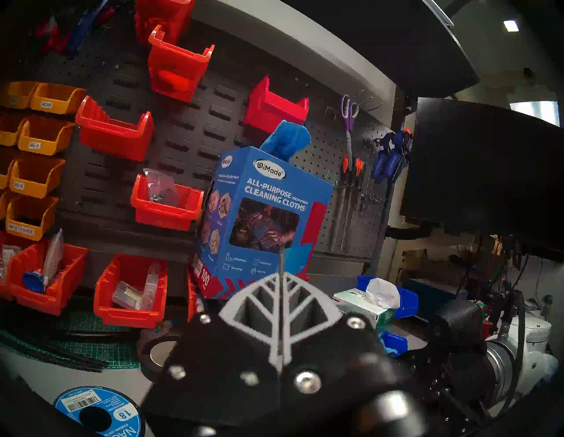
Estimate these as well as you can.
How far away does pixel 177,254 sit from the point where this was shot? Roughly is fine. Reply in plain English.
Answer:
Pixel 177,254 has a depth from the camera of 489 mm.
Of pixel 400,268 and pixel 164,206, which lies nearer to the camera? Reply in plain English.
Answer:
Weighing pixel 400,268 against pixel 164,206 for camera distance, the nearer is pixel 164,206.
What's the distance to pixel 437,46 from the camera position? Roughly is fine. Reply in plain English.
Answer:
Along the camera's viewing axis, pixel 437,46 is 480 mm out.
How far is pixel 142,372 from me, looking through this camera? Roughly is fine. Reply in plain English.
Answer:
From the viewpoint of this photo, pixel 142,372 is 301 mm away.
